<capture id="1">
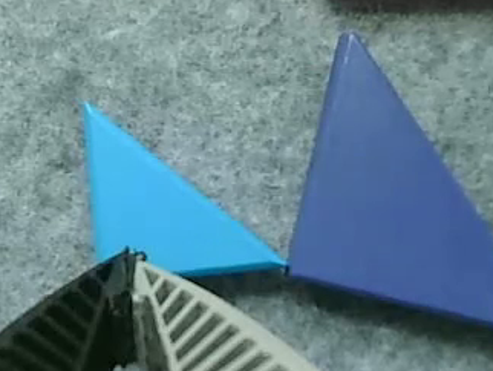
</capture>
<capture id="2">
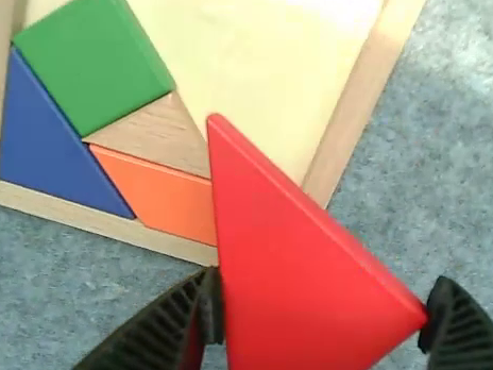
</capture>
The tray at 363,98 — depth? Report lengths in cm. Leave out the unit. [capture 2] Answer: 15.0
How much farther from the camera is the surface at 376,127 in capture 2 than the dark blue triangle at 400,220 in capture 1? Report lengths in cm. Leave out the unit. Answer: 3.7
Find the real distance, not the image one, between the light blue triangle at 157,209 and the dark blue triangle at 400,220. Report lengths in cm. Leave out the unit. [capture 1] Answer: 4.3
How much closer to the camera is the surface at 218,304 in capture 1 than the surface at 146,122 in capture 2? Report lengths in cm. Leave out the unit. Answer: 4.9
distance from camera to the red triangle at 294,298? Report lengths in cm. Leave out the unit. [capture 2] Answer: 11.8
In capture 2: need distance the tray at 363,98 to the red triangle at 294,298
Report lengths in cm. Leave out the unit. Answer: 6.9
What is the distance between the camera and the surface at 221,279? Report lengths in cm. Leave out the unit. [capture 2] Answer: 12.5
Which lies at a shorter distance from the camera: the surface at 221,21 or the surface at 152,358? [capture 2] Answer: surface at 152,358
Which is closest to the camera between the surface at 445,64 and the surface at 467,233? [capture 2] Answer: surface at 445,64
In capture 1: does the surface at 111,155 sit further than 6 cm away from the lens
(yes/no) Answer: Yes
